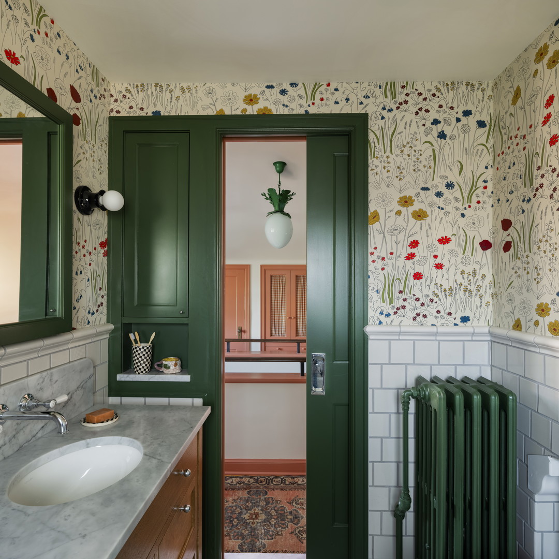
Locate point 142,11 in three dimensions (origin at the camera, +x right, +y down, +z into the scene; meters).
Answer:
(-0.49, -0.96, 1.41)

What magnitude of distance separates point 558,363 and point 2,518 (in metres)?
1.68

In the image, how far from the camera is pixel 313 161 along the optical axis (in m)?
1.97

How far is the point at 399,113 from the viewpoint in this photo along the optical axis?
1.88m

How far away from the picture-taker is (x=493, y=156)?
1853mm

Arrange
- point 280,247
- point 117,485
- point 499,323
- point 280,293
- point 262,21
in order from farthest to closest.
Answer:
point 280,293
point 280,247
point 499,323
point 262,21
point 117,485

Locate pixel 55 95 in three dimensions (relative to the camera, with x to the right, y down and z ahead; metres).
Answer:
(-0.85, -0.70, 1.51)

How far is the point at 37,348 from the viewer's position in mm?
1349

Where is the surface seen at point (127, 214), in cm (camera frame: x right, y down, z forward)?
(-74, -32, 193)

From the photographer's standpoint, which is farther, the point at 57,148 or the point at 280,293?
the point at 280,293

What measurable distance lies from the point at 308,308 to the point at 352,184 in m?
0.64

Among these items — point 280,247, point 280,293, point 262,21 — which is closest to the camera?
point 262,21

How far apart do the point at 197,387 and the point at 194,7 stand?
5.15ft

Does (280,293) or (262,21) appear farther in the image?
(280,293)

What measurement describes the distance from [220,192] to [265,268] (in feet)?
15.2

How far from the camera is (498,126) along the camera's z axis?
1.80m

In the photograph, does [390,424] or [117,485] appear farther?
[390,424]

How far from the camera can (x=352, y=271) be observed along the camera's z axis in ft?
6.20

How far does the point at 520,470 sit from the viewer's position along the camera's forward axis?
5.18ft

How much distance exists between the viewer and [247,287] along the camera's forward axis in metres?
6.64

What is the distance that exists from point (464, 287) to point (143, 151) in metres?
1.68

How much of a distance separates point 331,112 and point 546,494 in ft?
5.84

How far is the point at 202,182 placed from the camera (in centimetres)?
191
